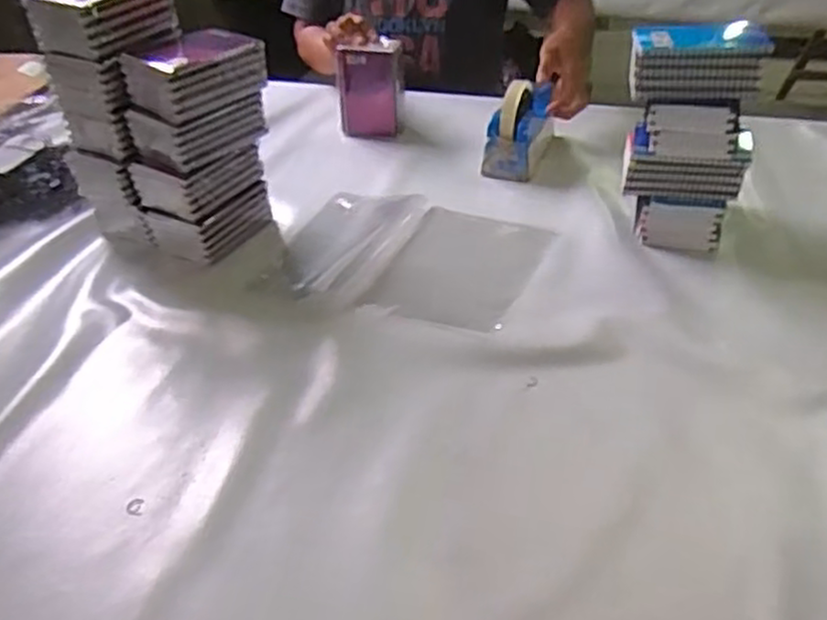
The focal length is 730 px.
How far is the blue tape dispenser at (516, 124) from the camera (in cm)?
102.6
